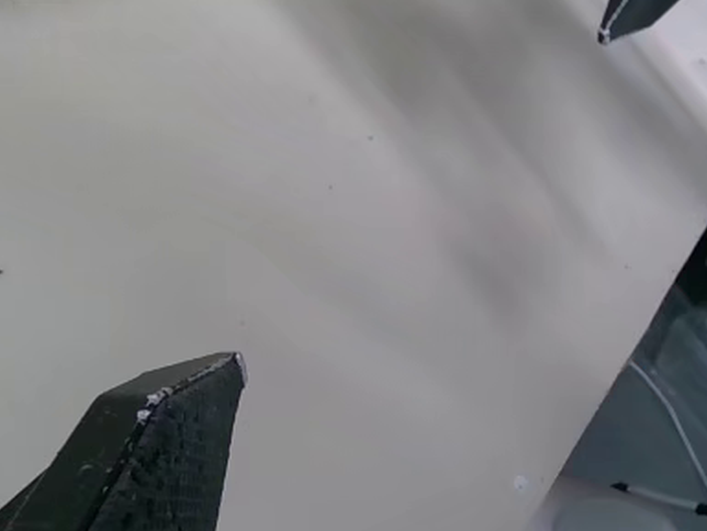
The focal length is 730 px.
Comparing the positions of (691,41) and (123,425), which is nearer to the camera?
(123,425)

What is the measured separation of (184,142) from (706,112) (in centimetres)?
29.9

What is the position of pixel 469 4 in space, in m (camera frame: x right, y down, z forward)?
(0.046, -0.102, 0.290)

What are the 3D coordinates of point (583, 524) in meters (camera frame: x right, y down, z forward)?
(0.124, 0.140, 0.373)

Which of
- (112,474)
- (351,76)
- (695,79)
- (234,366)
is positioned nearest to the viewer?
(112,474)

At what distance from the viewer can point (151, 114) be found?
183mm

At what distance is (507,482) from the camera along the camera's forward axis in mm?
181

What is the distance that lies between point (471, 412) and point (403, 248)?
1.94 inches

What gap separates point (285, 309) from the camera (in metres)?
0.17

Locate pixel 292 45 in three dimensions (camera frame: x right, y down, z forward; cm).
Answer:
(-1.7, -6.5, 22.4)

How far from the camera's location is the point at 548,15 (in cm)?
32.3

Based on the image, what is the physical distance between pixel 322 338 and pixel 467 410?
4.4cm

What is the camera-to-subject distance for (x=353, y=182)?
207 millimetres

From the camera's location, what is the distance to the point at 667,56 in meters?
0.38

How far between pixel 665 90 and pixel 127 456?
1.158 feet

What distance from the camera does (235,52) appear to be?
0.21 metres

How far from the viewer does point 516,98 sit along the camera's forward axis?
0.27m

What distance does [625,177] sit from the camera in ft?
0.95

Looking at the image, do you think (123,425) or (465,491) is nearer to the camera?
(123,425)

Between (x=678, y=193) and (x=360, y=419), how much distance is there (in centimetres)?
21.2

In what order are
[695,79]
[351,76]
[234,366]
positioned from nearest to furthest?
1. [234,366]
2. [351,76]
3. [695,79]

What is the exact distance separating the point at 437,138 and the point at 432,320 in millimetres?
69
